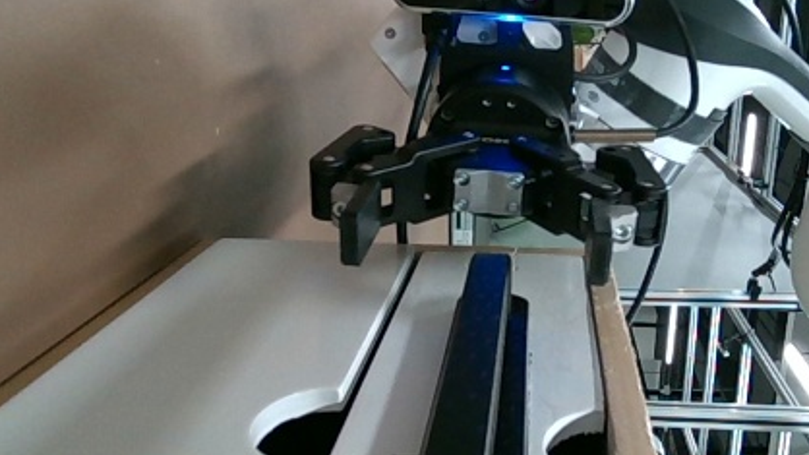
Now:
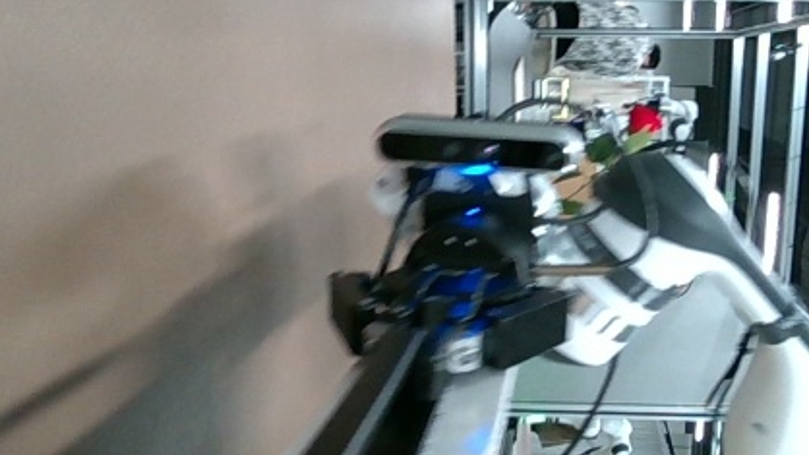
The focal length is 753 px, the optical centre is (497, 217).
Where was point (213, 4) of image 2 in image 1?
out of view
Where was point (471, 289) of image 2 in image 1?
moved
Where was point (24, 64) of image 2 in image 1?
out of view
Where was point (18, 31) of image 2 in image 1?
out of view
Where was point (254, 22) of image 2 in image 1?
out of view
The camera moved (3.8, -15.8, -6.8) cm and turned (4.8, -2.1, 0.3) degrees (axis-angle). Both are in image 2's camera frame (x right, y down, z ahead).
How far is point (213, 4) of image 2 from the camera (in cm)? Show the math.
In image 1: out of view, so can't triangulate
Depth ≈ 45.8 cm
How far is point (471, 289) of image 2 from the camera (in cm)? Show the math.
In image 1: it moved, so can't triangulate
Depth ≈ 33.5 cm
